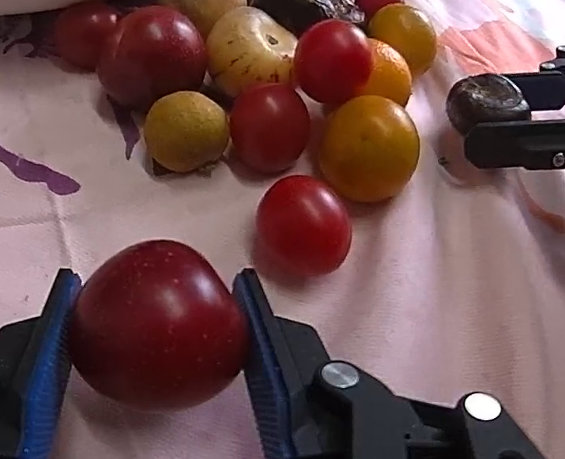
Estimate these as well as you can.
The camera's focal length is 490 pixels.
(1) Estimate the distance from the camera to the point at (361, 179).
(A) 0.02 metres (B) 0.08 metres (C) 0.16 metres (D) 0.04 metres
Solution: C
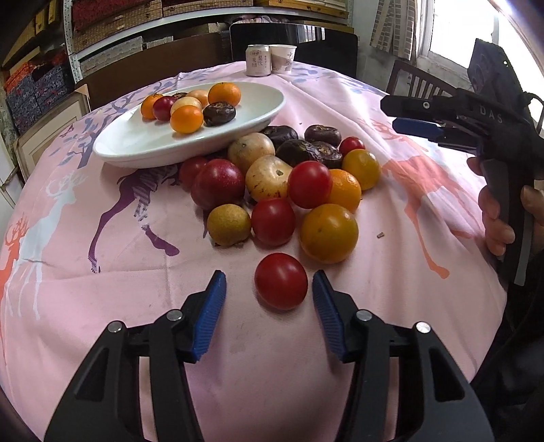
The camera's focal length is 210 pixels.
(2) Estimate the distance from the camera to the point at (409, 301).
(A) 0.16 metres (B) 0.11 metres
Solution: B
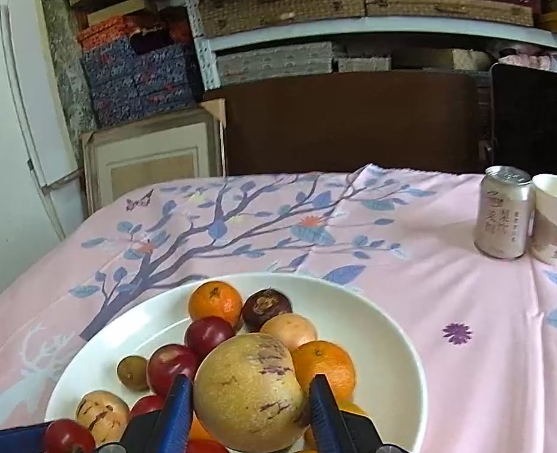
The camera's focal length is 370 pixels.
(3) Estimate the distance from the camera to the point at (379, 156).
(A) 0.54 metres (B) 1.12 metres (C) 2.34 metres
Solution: B
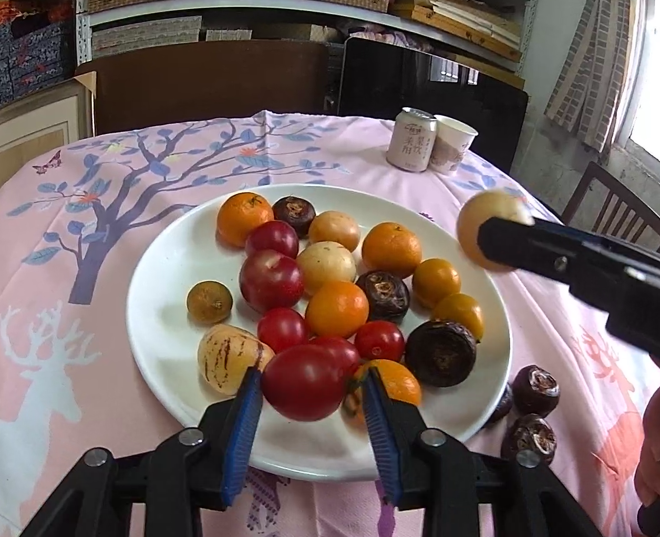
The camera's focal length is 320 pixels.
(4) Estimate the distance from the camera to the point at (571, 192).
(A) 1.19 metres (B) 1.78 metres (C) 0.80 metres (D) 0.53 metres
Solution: A
